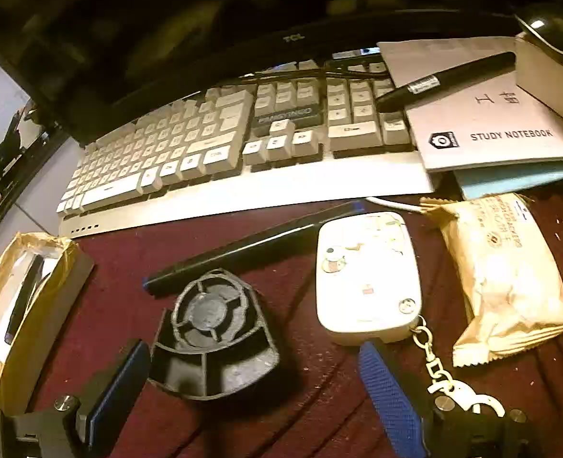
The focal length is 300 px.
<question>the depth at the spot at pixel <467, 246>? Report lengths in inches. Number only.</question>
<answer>3.9</answer>
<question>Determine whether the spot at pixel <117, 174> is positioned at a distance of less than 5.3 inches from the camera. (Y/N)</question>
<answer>N</answer>
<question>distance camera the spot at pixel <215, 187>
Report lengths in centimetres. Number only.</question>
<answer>21.2</answer>
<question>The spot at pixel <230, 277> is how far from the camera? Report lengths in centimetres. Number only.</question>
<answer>13.2</answer>
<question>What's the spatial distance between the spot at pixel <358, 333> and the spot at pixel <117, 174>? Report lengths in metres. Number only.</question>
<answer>0.267</answer>
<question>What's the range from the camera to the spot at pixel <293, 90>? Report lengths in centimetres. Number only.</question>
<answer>22.0</answer>
